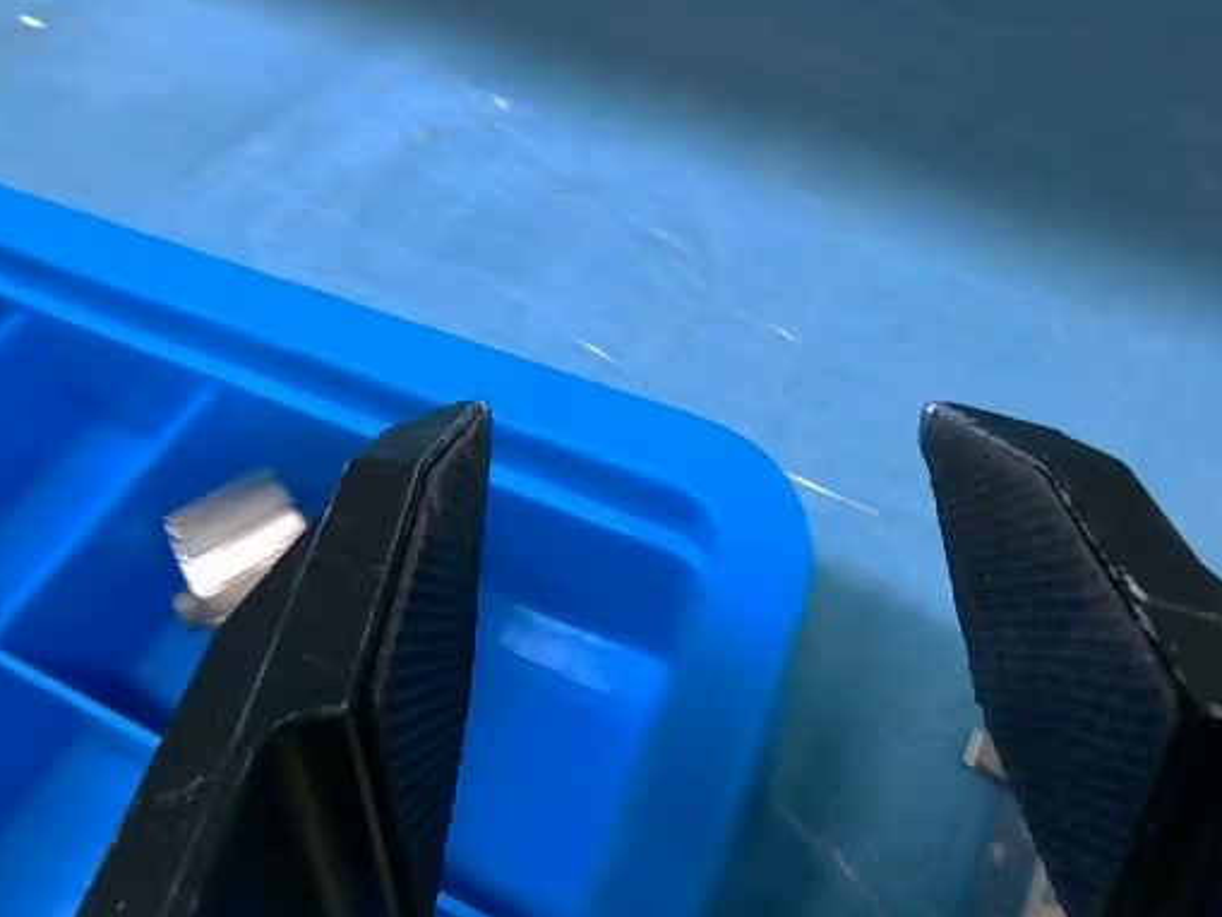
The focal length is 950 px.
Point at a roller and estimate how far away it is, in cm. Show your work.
Location: (231, 536)
Opposite edges: (182, 580), (279, 484)
Size in pixels = √((279 − 182)² + (580 − 484)²) = 136 px
Real size ≈ 2.1 cm
Depth = focal length × real size / size in pixels = 950 × 2.1 / 136 = 14.7 cm
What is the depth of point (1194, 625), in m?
0.064
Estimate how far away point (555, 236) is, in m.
0.243
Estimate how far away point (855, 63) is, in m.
0.291
